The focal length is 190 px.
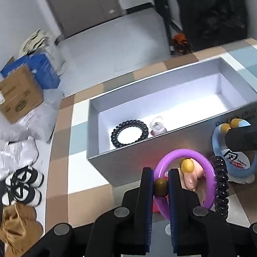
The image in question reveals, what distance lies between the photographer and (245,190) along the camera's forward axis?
0.16m

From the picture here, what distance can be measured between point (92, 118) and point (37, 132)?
0.87m

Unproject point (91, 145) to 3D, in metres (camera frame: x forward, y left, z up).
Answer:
(0.201, 0.039, -0.018)

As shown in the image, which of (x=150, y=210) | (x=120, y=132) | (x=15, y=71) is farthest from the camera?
(x=15, y=71)

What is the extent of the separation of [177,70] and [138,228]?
8.05 inches

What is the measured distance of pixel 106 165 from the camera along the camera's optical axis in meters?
0.19

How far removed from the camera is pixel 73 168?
0.26 meters

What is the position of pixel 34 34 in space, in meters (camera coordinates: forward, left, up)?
(1.226, 0.744, 0.701)

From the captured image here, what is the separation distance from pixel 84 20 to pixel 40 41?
4.057 ft

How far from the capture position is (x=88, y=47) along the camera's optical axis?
1.78 metres

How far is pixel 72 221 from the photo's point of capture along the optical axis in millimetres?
209

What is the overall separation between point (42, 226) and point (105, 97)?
725 millimetres

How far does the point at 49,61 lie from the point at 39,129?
0.63 meters

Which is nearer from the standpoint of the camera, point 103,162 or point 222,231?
point 222,231

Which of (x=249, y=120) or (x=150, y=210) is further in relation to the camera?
(x=249, y=120)

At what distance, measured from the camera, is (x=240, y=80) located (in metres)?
0.18

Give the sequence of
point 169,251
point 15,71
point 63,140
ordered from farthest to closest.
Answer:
point 15,71 → point 63,140 → point 169,251

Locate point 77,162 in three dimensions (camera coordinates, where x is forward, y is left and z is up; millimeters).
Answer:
(267, 74, -48)

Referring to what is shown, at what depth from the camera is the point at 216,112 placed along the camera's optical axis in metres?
0.24

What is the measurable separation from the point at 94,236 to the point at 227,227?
0.170ft

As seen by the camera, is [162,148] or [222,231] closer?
[222,231]

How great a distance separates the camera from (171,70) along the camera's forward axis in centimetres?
23.1

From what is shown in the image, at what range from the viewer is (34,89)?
3.317 feet
